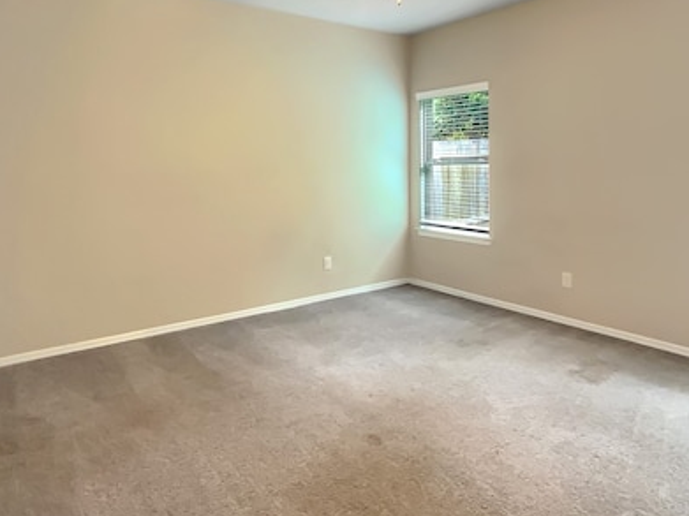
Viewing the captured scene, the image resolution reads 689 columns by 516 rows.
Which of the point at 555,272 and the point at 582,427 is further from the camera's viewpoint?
the point at 555,272

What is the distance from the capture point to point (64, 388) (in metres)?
3.08

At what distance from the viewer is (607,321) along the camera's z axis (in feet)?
13.3

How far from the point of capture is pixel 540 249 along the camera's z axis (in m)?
4.45

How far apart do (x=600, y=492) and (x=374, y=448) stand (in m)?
0.93

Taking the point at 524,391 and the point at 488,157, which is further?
the point at 488,157

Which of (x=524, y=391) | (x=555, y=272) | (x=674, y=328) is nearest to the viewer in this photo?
(x=524, y=391)

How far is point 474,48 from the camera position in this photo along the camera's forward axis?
15.4 feet

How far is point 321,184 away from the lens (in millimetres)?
4872

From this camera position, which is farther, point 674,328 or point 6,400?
point 674,328

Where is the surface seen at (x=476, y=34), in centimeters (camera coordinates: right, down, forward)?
(123, -210, 465)

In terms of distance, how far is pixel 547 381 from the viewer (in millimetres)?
3226

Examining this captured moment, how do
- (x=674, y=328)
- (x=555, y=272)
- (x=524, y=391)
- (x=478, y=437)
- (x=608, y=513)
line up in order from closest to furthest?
(x=608, y=513) → (x=478, y=437) → (x=524, y=391) → (x=674, y=328) → (x=555, y=272)

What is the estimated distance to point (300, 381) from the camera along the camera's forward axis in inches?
126

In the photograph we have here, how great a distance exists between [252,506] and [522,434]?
1.35m

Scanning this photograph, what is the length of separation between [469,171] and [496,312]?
4.57 ft

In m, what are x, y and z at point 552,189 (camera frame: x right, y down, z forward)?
(1.72, -0.59, 4.29)

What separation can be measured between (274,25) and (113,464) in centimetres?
362

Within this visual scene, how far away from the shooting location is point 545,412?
2829mm

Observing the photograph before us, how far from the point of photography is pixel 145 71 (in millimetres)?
3714

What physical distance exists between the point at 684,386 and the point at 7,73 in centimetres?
465

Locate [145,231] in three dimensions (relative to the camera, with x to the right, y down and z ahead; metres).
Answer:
(-1.55, -0.22, 3.90)

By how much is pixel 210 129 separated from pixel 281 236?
3.80 feet
